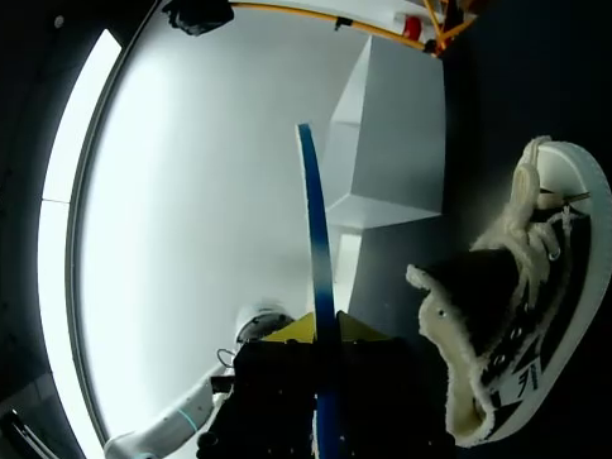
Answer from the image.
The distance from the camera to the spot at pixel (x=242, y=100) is 153.6 cm.
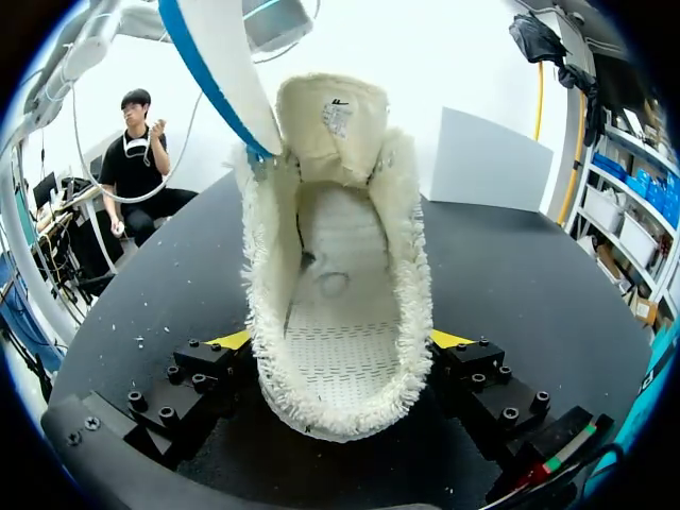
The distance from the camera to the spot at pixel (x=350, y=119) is 13.7 cm.
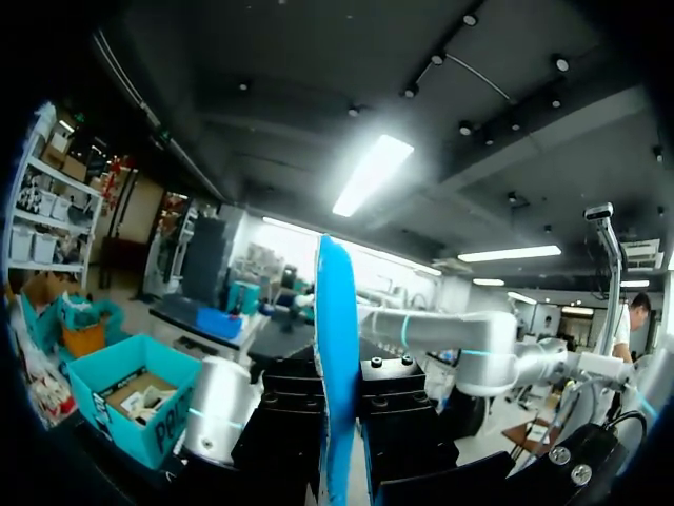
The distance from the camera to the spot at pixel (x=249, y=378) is 33.1 cm.
